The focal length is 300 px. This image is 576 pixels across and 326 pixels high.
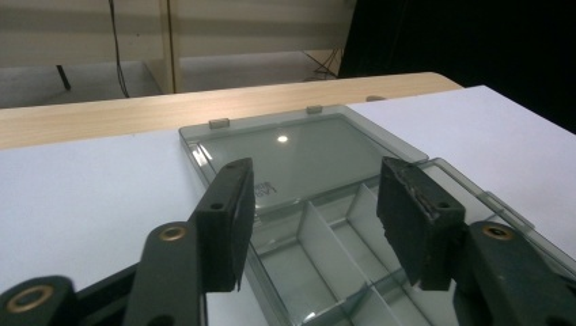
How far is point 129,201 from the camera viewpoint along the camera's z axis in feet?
0.715

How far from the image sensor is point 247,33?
144.5 cm

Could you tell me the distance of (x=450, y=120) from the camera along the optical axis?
0.416 m

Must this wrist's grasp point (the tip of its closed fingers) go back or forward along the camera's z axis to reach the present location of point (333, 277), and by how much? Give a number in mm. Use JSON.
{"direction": "forward", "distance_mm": 73}

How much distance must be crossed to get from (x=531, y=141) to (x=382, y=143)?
247mm

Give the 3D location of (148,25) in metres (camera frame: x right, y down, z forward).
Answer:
(-0.564, -0.558, 1.183)

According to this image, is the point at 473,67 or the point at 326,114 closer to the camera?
the point at 326,114

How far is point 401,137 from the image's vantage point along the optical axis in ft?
1.173

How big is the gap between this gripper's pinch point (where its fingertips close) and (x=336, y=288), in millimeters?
104

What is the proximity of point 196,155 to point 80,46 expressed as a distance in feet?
3.859

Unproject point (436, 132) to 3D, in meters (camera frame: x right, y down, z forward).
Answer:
(0.193, -0.040, 0.382)

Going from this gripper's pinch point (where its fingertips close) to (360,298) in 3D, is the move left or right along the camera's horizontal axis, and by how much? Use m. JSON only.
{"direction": "right", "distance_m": 0.030}

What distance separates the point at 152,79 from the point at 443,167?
5.478 ft

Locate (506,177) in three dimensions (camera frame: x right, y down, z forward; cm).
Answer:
(24.9, 1.6, 33.5)

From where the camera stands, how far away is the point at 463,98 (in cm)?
48.5

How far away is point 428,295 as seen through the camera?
0.612ft

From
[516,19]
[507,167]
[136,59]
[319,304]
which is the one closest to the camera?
[319,304]

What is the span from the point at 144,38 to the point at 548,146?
1336 millimetres

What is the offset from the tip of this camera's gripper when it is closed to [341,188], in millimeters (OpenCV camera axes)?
(28, 10, 96)

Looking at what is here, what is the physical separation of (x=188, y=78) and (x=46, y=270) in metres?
1.656

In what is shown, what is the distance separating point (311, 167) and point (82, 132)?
0.234 meters

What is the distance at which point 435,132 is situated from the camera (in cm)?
38.1

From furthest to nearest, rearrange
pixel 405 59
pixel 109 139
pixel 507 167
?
pixel 405 59, pixel 507 167, pixel 109 139

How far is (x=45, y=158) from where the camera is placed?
23.2cm

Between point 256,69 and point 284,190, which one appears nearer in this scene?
point 284,190

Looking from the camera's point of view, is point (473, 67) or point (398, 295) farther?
point (473, 67)

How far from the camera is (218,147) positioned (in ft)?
0.919
